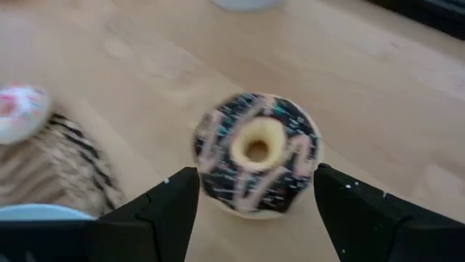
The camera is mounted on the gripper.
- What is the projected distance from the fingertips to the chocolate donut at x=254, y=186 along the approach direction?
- 0.6 inches
